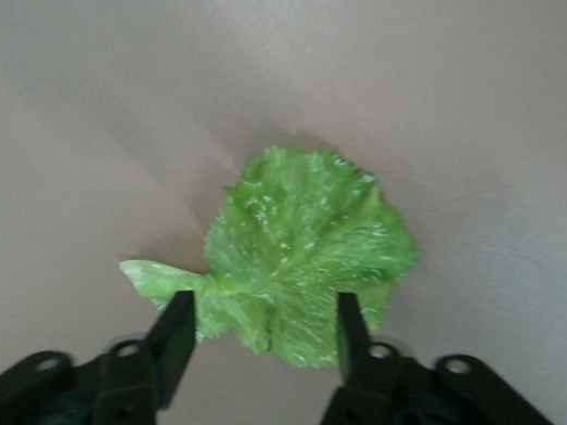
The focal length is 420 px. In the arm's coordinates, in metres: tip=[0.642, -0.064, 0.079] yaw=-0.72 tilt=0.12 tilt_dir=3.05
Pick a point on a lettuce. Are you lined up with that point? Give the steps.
Lettuce: pixel (307, 230)
Where the gripper would land: (285, 258)
Gap right in the picture ≈ 0.012 m
Gap up in the picture ≈ 0.016 m
Picture right, in the arm's axes = (cos(yaw), sin(yaw)) = (cos(-0.72), sin(-0.72)) = (0.752, -0.659)
Picture up, in the arm's axes = (-sin(yaw), cos(yaw)) = (0.659, 0.752)
Move = gap right × picture right + gap up × picture up = 0.012 × (0.752, -0.659) + 0.016 × (0.659, 0.752) = (0.020, 0.004) m
Target = tip + move = (0.642, -0.064) + (0.020, 0.004) = (0.662, -0.060) m
Distance to move = √(0.020² + 0.004²) = 0.02040 m
Lined up (within 0.02 m)? 0.02040 ≥ 0.02, so no
